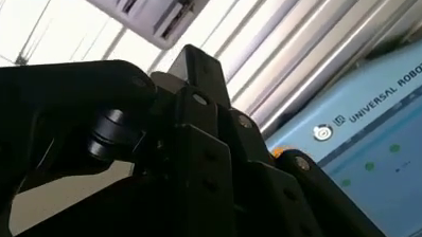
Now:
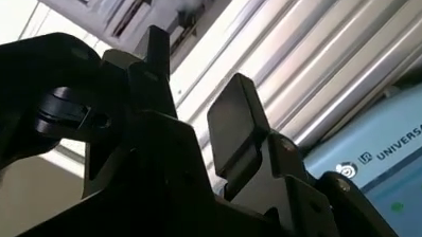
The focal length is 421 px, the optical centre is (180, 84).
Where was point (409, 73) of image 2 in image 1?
[379, 46]
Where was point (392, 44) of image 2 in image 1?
[362, 22]
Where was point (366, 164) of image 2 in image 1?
[340, 126]
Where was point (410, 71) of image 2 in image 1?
[378, 46]
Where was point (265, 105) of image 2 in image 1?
[253, 76]
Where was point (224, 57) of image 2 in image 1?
[217, 33]
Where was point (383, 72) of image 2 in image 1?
[354, 47]
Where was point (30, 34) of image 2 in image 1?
[50, 12]
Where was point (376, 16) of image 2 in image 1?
out of view
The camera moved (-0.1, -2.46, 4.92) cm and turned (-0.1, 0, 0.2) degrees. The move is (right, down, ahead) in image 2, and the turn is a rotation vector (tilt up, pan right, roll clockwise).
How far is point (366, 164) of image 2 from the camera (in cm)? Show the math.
Match in image 1: (340, 126)
Lens distortion: small
Without the rotation = (340, 126) rotated by (0.1, 0, -0.2) degrees = (340, 125)
Shift in y = 125 - 164 = -39 px
Pixels from centre = 125 - 84 = 41 px
Depth = (focal length * move down - pixels from centre * move ahead) / shift = (421 * (-2.46) - 41 * 4.92) / (-39) = (-1035.66 - 201.72) / (-39) = -1237.38 / (-39) = 31.7 cm
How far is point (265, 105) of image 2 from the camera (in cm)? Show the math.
Match in image 1: (253, 76)
Lens distortion: small
Without the rotation = (253, 76) rotated by (0.1, 0, -0.2) degrees = (253, 75)
Shift in y = 75 - 105 = -30 px
Pixels from centre = 75 - 84 = -9 px
Depth = (focal length * move down - pixels from centre * move ahead) / shift = (421 * (-2.46) - (-9) * 4.92) / (-30) = (-1035.66 - (-44.28)) / (-30) = -991.38 / (-30) = 33.0 cm
